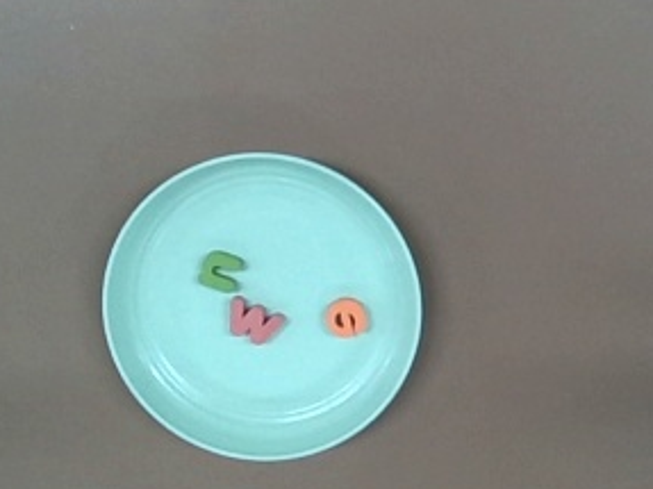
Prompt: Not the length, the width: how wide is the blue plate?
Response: Approx. 19.7 cm

